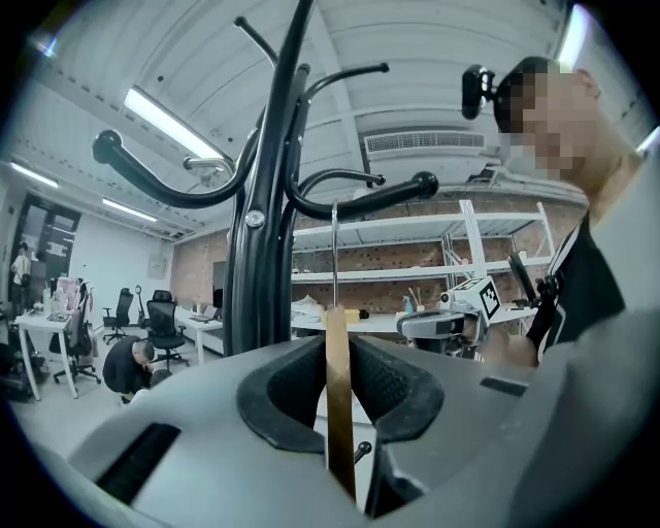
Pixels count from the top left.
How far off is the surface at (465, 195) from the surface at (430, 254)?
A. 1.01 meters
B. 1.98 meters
A. 1.01 meters
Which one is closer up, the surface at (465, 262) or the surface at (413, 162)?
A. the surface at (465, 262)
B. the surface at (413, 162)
A. the surface at (465, 262)
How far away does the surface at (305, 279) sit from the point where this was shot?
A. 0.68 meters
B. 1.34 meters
B. 1.34 meters
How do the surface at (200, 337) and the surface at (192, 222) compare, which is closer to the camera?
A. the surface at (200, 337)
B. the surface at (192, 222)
A. the surface at (200, 337)
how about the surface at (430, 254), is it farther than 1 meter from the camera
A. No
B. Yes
B. Yes
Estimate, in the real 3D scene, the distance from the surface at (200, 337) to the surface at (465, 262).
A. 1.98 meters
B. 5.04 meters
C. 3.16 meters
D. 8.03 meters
C. 3.16 meters
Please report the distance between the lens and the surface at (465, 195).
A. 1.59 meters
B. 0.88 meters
A. 1.59 meters
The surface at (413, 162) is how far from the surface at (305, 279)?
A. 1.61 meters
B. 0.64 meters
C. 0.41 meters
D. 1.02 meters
A. 1.61 meters
